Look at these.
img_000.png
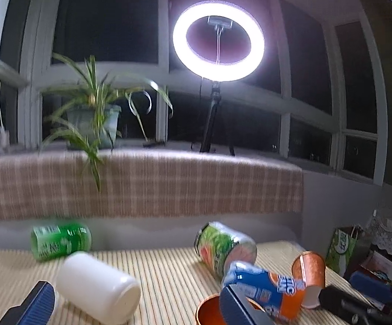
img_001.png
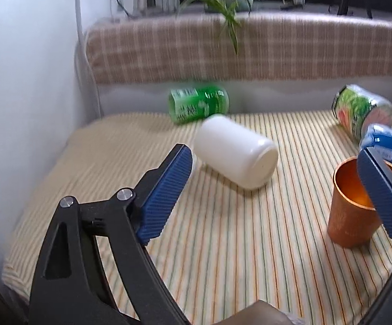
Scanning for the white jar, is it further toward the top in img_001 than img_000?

yes

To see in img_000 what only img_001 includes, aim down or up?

down

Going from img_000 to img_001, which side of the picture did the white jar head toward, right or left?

right

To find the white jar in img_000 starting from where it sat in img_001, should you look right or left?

left

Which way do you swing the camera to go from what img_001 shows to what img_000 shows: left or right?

right

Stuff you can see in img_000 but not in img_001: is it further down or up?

up

